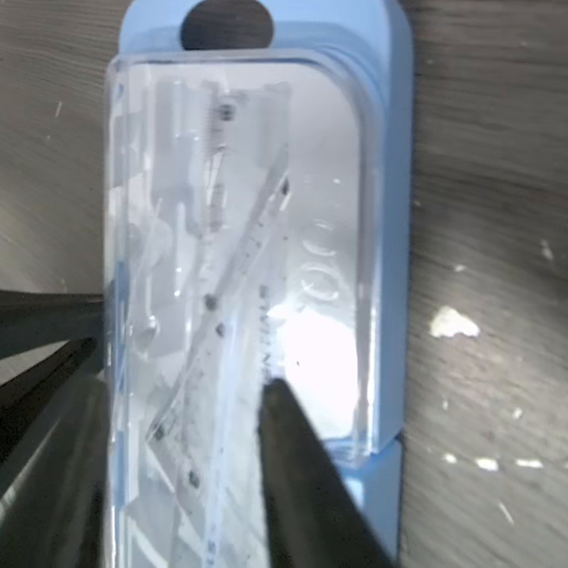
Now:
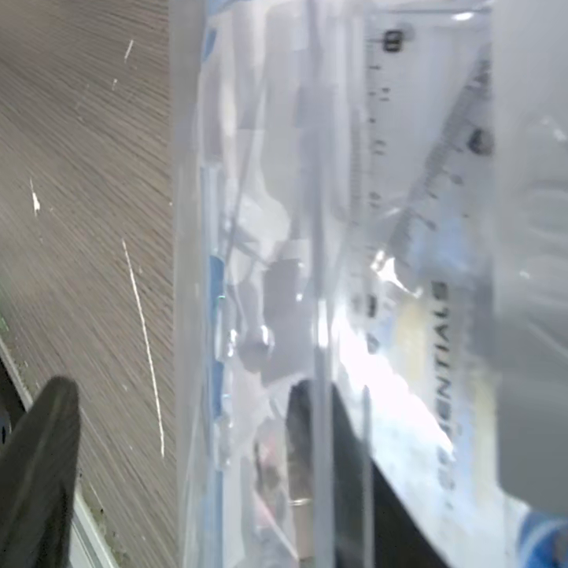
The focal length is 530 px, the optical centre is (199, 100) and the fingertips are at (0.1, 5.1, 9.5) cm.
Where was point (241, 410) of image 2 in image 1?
[137, 382]
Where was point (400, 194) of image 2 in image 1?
[241, 222]
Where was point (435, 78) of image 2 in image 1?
[262, 142]
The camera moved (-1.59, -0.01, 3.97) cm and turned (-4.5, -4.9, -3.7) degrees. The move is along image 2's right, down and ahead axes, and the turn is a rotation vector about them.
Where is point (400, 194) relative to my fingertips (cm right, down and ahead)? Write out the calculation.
Same point in image 1: (241, 222)
Lens distortion: small
Without the rotation = (241, 222) rotated by (4.5, 4.9, 3.7) degrees = (279, 184)
Parallax in x = 279 − 400 = -121 px
Pixels from centre = 279 − 199 = 80 px
Depth = (focal length × move right − pixels from centre × move ahead) ÷ parallax = (530 × (-1.59) − 80 × 3.97) ÷ (-121) = (-842.7 − 317.6) ÷ (-121) = -1160.3 ÷ (-121) = 9.6 cm
Right of the camera = (x − centre x) × depth ÷ focal length = (400 − 199) × 9.6 ÷ 530 = 3.6 cm
Down from the camera = (y − centre y) × depth ÷ focal length = (194 − 100) × 9.6 ÷ 530 = 1.7 cm
Offset = (right, down, depth) − fingertips = (3.6, 1.7, 9.6) − (0.1, 5.1, 9.5) = (3.5, -3.4, 0.1) cm
Between the fingers? no
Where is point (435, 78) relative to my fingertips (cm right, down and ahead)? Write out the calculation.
Same point in image 1: (262, 142)
Lens distortion: small
Without the rotation = (262, 142) rotated by (4.5, 4.9, 3.7) degrees = (307, 106)
Parallax in x = 307 − 435 = -128 px
Pixels from centre = 307 − 199 = 108 px
Depth = (focal length × move right − pixels from centre × move ahead) ÷ parallax = (530 × (-1.59) − 108 × 3.97) ÷ (-128) = (-842.7 − 428.76) ÷ (-128) = -1271.46 ÷ (-128) = 9.9 cm
Right of the camera = (x − centre x) × depth ÷ focal length = (435 − 199) × 9.9 ÷ 530 = 4.4 cm
Down from the camera = (y − centre y) × depth ÷ focal length = (78 − 100) × 9.9 ÷ 530 = -0.4 cm
Offset = (right, down, depth) − fingertips = (4.4, -0.4, 9.9) − (0.1, 5.1, 9.5) = (4.3, -5.5, 0.4) cm
Between the fingers? no
